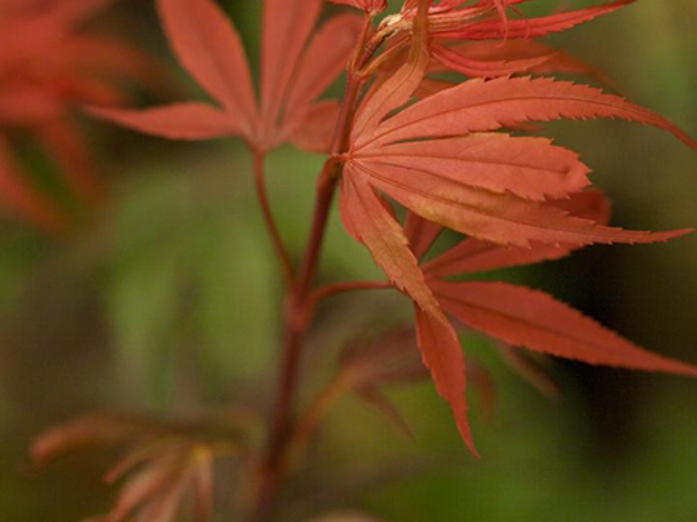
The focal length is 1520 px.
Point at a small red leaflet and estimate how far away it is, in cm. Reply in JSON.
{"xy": [227, 60], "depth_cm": 29.6}
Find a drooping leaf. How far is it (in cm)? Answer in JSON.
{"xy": [549, 327], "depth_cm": 25.5}
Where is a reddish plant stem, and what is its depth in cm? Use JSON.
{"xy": [298, 324], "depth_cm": 28.4}
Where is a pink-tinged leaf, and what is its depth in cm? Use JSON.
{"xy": [514, 108], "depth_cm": 23.4}
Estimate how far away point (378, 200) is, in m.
0.238
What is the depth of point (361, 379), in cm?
30.5
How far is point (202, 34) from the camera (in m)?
0.301
